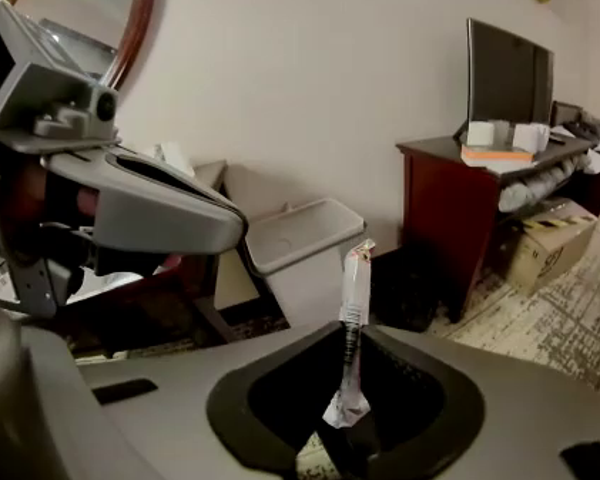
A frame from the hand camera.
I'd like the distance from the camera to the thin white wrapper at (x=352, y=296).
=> About 114 mm.
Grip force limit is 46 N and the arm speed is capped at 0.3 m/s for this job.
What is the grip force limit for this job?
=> 46 N
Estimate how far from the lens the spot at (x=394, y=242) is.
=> It's 1021 mm away.
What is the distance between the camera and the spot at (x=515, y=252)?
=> Roughly 680 mm from the viewpoint.
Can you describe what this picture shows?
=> A gripper holds a thin, crumpled whitish wrapper in a room with an open bin against the wall and a dark reddish wooden cabinet with a black screen on it.
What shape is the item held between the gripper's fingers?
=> It is long and narrow, like a thin strip.
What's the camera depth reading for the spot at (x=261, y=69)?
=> About 552 mm.
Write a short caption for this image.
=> Gripper holding a wrapper near a bin
